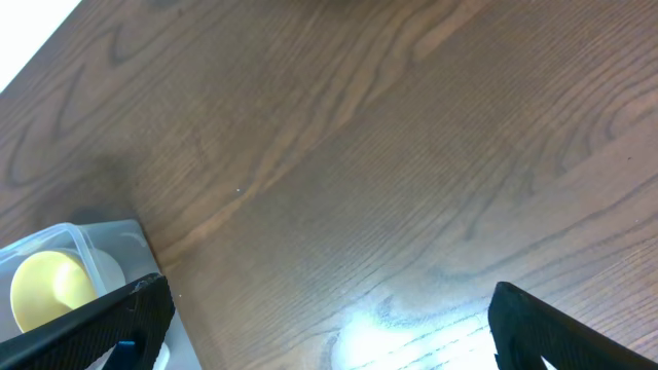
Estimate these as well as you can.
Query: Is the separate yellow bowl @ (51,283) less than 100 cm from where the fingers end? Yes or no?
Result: Yes.
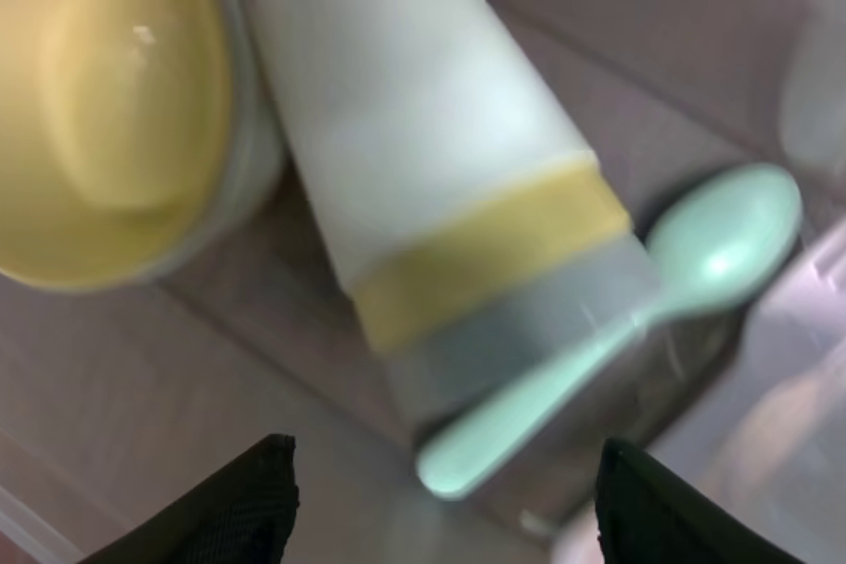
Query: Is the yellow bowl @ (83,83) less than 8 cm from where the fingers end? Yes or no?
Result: No.
